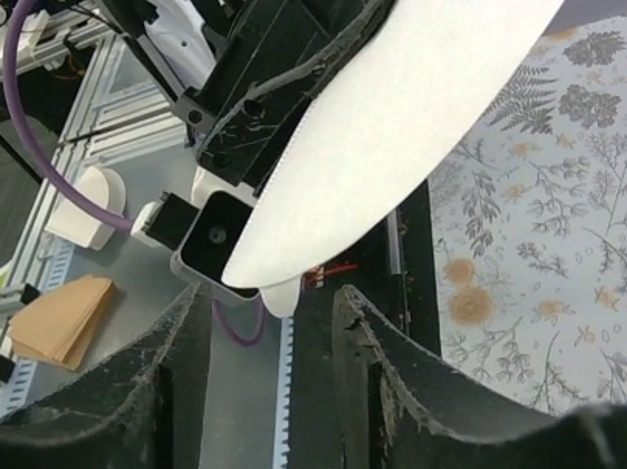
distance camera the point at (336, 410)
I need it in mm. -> 556mm
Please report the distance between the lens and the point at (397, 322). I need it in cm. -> 58.7cm
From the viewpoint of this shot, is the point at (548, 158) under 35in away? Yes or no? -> yes
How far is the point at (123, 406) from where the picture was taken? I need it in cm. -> 7.7cm
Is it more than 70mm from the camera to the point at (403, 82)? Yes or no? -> yes
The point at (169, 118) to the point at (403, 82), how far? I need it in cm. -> 86.7cm
